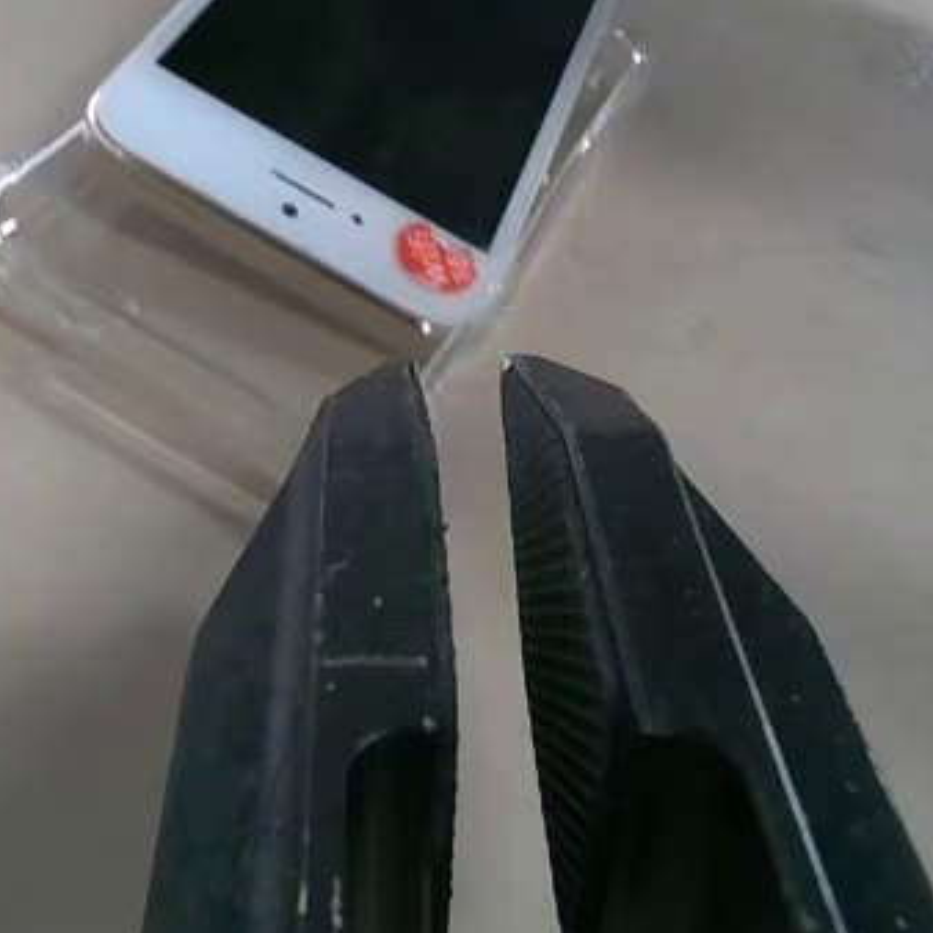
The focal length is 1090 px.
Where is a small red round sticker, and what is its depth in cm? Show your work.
Pixel: (440, 266)
Endpoints: (397, 234), (470, 285)
Span in pixels = √((470 − 397)² + (285 − 234)²) = 89 px
True span ≈ 1.2 cm
Depth = focal length × true span ÷ span in pixels = 1090 × 1.2 ÷ 89 = 14.7 cm
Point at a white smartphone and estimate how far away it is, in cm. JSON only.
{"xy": [409, 128], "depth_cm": 15.7}
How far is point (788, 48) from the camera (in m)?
0.232
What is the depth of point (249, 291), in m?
0.135
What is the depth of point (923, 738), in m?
0.120
